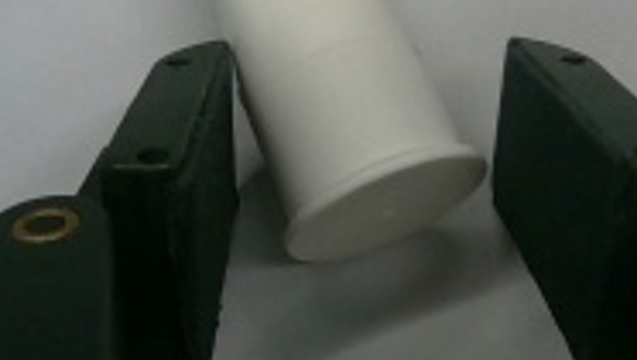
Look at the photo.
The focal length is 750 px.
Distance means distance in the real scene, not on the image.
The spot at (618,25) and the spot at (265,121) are 6cm apart.
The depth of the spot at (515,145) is 9cm.
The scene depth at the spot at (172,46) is 12cm.
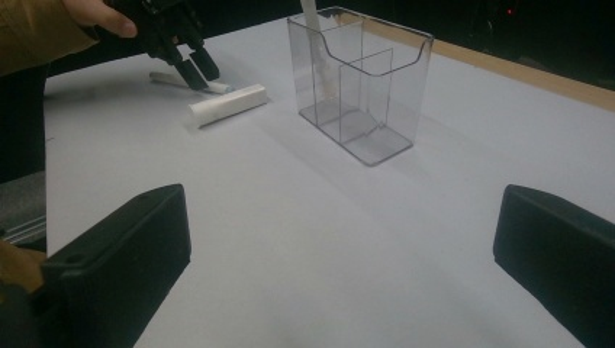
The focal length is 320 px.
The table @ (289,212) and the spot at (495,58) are 44cm apart.
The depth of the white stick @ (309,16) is 26cm.
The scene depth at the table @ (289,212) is 25cm.
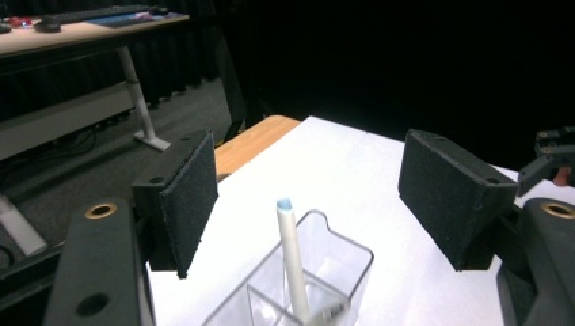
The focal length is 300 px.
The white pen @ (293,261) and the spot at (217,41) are 145cm apart.
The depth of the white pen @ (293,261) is 22cm.
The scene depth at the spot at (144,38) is 103cm.
